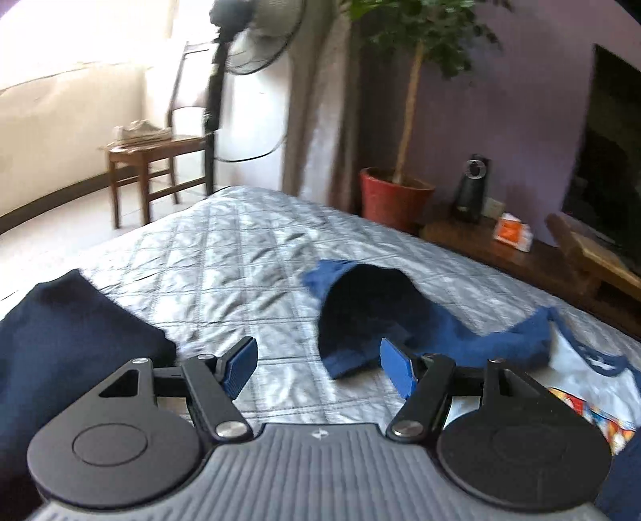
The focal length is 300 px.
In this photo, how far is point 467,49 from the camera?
0.84 metres

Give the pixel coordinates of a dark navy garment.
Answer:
[72, 341]

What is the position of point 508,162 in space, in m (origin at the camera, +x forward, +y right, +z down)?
(0.974, 0.774, -0.444)

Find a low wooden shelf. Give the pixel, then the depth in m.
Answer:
(521, 256), 0.806 m

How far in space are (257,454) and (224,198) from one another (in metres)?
0.54

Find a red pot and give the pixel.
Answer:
[393, 196]

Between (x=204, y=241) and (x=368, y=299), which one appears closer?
(x=368, y=299)

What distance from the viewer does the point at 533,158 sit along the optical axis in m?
0.91

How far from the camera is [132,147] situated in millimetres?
908

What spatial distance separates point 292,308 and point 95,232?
1.41 m

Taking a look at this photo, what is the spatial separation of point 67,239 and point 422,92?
1.79 meters

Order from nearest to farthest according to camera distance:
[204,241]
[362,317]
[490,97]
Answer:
[362,317]
[204,241]
[490,97]

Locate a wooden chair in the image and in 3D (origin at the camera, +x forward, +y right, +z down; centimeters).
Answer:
[152, 160], at (93.3, -61.6, -41.4)

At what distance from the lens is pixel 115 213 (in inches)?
46.40

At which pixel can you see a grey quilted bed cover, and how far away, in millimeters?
[240,249], 392 millimeters

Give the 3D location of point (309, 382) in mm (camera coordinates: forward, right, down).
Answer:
(229, -7, 90)

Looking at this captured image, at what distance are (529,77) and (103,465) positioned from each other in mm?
1398

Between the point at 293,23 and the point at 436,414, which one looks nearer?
the point at 436,414

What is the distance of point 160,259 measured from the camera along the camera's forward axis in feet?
1.14

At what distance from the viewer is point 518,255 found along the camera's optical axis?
809mm

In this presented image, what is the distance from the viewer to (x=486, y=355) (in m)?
0.24

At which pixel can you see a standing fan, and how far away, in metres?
(248, 40), 0.741 metres

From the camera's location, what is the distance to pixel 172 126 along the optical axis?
1260 millimetres
